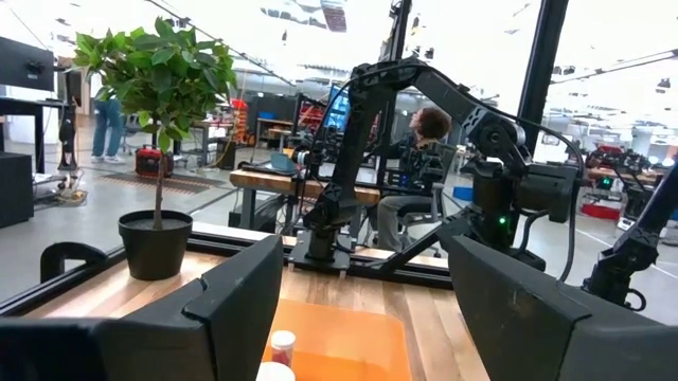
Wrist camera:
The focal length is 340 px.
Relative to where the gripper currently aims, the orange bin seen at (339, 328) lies 14 millimeters to the left and 279 millimeters down.
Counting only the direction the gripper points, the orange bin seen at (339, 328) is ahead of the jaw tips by 282 millimeters.
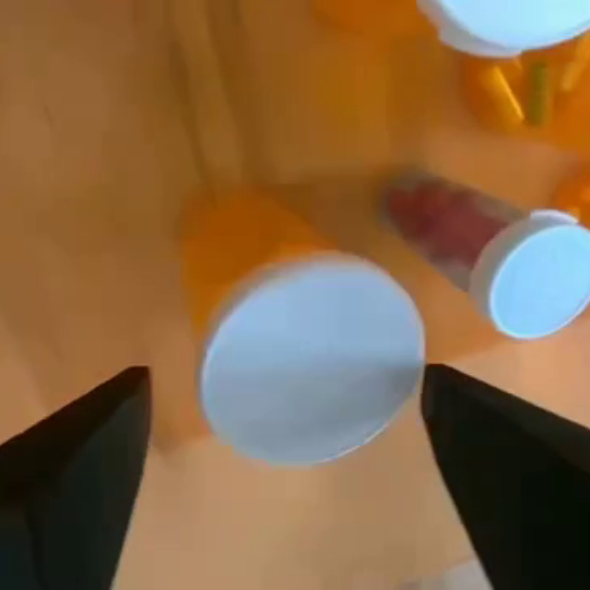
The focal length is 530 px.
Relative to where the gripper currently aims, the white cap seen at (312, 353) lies 1 millimeter to the right and 13 millimeters up.
